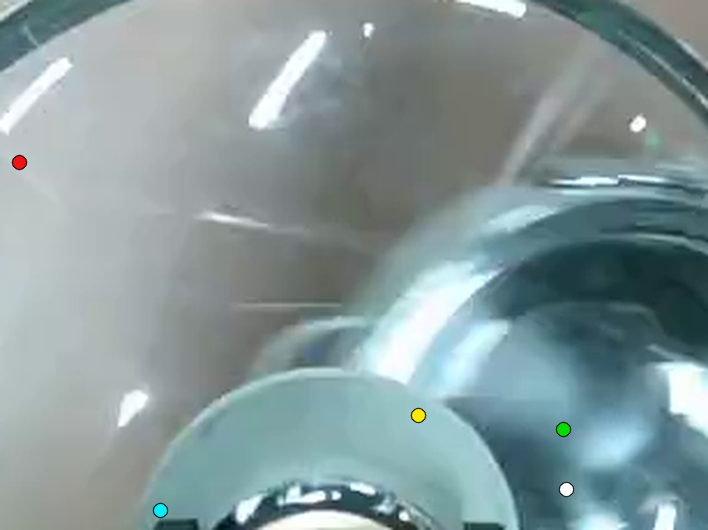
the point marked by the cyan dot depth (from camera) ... 15.1 cm
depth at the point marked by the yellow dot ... 15.6 cm
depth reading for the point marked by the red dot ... 21.2 cm
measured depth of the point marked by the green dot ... 21.8 cm
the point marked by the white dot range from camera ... 21.8 cm
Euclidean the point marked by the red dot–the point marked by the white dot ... 15.3 cm
